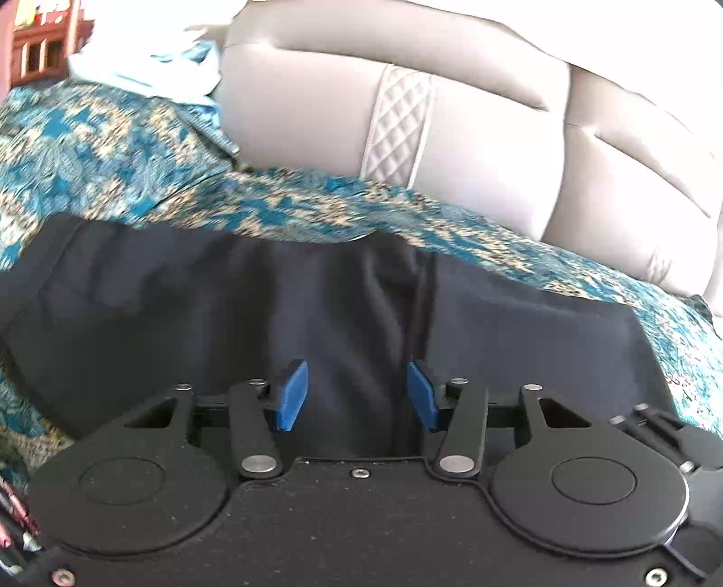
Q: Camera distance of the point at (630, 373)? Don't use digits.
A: Ten inches
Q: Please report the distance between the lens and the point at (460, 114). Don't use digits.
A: Twenty inches
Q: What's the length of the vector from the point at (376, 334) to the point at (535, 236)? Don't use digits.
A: Twenty inches
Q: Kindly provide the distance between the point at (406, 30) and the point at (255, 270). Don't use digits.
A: Twenty inches
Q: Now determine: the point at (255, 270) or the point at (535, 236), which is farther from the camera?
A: The point at (535, 236)
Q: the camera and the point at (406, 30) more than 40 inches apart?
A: No
